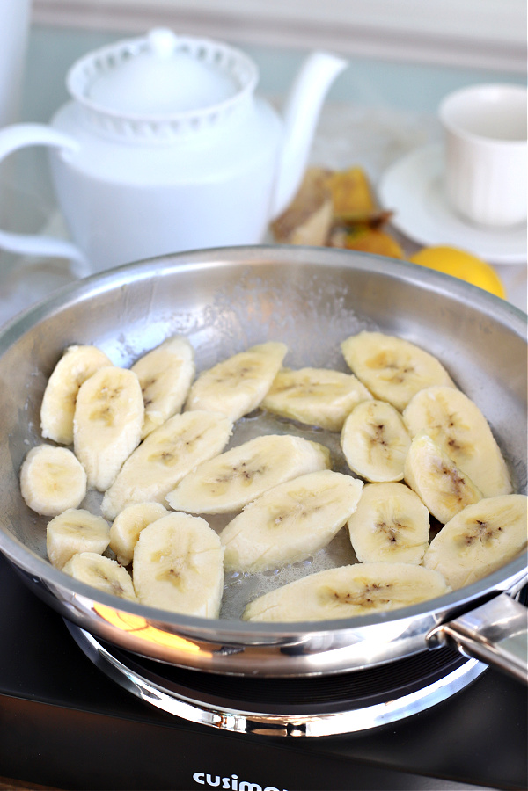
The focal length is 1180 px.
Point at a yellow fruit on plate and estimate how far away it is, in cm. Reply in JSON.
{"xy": [461, 267], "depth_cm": 72.4}
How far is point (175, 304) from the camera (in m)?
0.691
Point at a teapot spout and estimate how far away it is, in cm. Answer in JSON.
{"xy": [303, 123], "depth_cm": 76.2}
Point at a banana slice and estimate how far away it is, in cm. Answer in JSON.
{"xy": [348, 593], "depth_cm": 54.5}
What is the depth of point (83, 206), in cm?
72.3
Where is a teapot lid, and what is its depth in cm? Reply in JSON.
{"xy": [162, 76], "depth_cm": 71.5}
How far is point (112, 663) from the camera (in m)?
0.547
